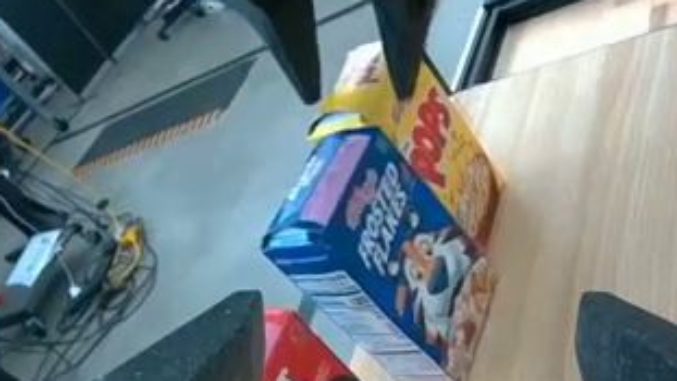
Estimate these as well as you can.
Give your best guess for how wide the blue box at x=368, y=247 is.
Answer: 8.0 centimeters
I'd like to know which is nearer the camera: the blue box at x=368, y=247 or the yellow box at x=423, y=123.
Answer: The blue box
